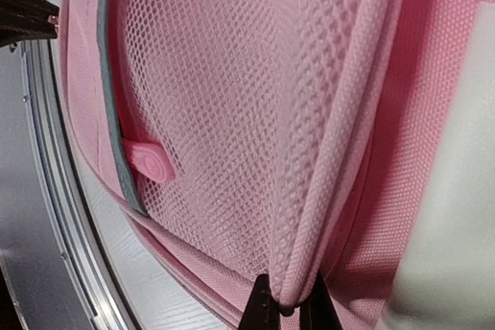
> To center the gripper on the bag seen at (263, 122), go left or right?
Left.
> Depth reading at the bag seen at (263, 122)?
8.1 cm.
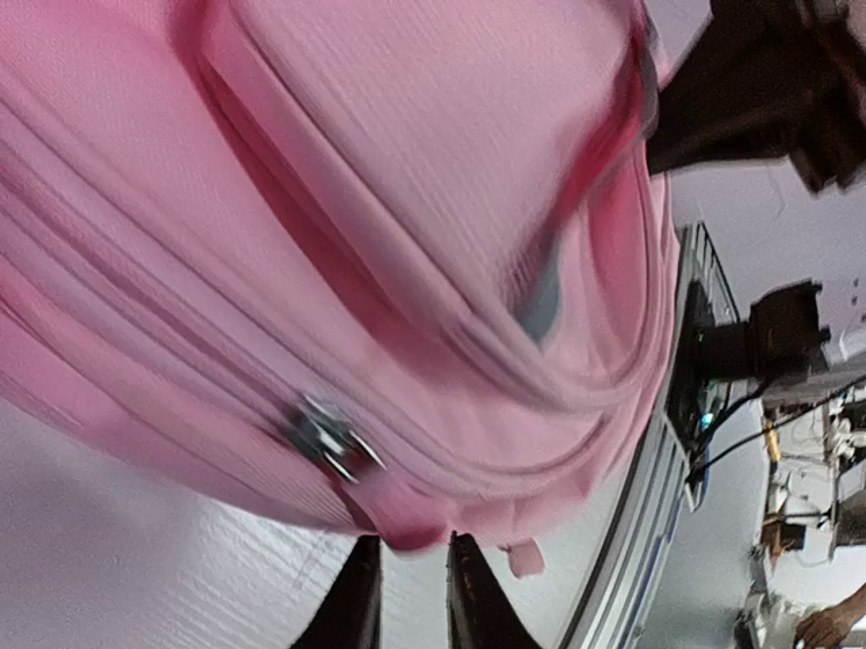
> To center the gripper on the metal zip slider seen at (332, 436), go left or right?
Left.
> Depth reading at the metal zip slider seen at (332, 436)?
10.8 cm.
